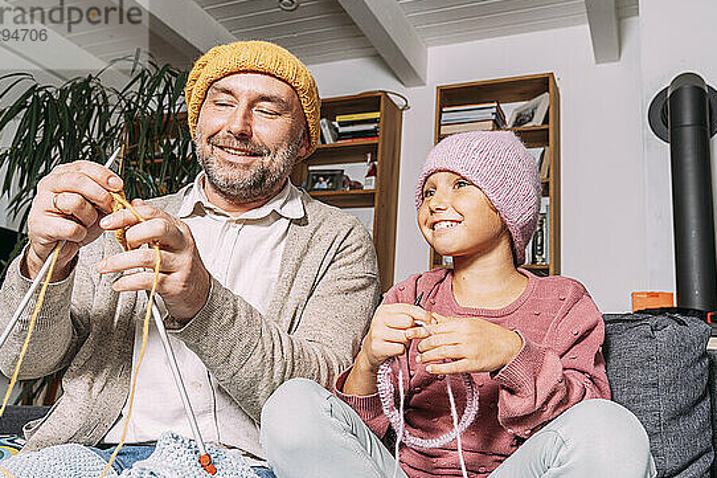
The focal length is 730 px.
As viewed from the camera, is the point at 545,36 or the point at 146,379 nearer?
the point at 146,379

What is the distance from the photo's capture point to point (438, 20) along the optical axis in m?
4.08

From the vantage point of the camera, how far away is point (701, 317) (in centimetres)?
170

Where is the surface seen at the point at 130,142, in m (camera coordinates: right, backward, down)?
(-0.90, -2.90, -0.38)

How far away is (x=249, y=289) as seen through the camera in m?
1.36

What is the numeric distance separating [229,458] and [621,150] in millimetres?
3325

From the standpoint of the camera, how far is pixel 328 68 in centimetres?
460

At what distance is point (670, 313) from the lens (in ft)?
4.83

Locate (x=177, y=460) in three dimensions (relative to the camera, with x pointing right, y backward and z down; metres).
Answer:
(-0.21, -0.86, 0.26)

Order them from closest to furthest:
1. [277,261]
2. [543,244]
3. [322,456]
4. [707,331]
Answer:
[322,456]
[707,331]
[277,261]
[543,244]

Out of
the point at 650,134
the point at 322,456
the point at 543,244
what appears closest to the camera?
the point at 322,456

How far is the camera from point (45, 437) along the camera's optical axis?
4.03ft

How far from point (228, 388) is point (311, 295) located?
30cm

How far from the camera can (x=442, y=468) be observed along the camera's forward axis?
1123mm

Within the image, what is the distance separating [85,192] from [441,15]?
3305mm

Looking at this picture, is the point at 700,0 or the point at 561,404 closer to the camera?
the point at 561,404

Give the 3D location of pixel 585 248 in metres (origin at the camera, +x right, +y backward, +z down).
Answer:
(1.15, -3.76, 0.05)

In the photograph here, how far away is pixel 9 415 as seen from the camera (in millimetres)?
1487

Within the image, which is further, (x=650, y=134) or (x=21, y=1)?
(x=21, y=1)

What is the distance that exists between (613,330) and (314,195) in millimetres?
3113

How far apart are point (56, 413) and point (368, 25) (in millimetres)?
2858

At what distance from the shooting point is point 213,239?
1.42 metres

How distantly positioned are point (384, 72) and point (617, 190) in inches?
60.8
